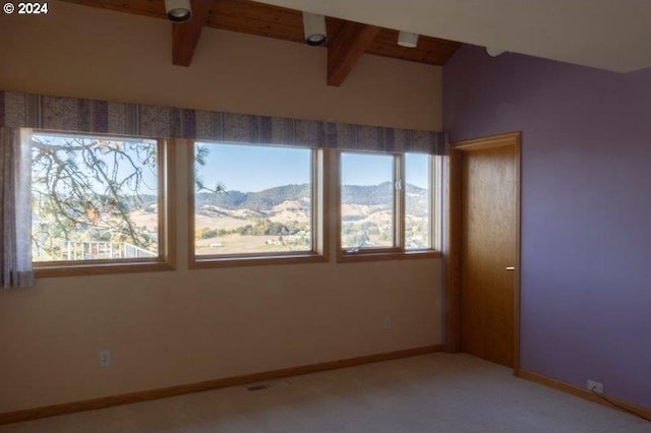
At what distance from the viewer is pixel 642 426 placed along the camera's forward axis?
10.4ft

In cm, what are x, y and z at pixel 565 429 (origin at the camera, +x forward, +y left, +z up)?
(315, -148, -132)

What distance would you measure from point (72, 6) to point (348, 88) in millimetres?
2189

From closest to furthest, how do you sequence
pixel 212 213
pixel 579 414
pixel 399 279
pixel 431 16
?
pixel 431 16 < pixel 579 414 < pixel 212 213 < pixel 399 279

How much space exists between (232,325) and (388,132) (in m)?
2.15

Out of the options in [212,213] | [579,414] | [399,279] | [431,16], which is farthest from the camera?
[399,279]

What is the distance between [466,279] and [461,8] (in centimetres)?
315

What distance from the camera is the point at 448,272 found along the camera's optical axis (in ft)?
16.1

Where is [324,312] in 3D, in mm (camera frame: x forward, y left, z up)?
(4367, 4, -825)

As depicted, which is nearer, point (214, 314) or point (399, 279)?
point (214, 314)

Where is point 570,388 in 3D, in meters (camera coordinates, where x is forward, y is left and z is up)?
(3.76, -1.80, -1.27)

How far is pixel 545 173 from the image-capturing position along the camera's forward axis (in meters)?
3.94

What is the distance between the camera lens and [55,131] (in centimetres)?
343

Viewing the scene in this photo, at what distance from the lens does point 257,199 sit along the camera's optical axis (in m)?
4.24

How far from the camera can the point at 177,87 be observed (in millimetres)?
3764

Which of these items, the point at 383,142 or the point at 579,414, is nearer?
the point at 579,414

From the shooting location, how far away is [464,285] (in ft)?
16.2

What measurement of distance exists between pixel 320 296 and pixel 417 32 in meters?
2.44

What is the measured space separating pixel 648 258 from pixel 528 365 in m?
1.32

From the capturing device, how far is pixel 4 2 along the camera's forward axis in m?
3.25

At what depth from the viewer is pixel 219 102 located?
3.92 m

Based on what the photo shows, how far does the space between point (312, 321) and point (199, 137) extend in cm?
177
